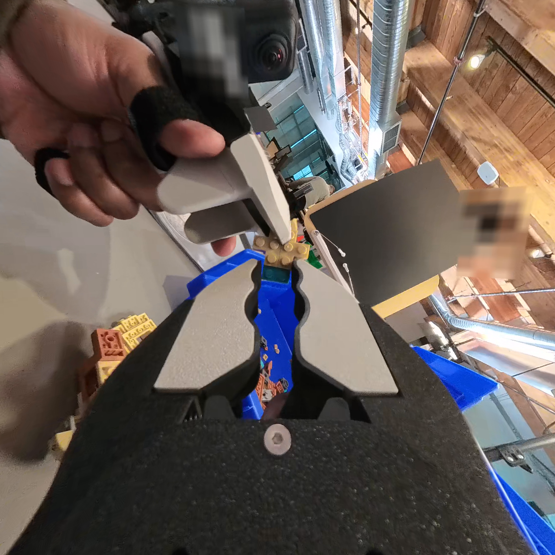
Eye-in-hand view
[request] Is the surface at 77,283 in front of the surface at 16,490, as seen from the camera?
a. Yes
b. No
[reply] b.
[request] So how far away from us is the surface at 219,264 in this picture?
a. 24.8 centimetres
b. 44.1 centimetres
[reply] a.
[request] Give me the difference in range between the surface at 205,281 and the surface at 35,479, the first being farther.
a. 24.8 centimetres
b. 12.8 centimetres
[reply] b.
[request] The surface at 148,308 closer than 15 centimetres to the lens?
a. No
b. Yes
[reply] a.
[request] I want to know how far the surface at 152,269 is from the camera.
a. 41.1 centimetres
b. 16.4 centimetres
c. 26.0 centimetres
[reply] c.
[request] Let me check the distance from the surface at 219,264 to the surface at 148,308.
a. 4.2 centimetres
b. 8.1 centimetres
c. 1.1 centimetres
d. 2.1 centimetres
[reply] b.
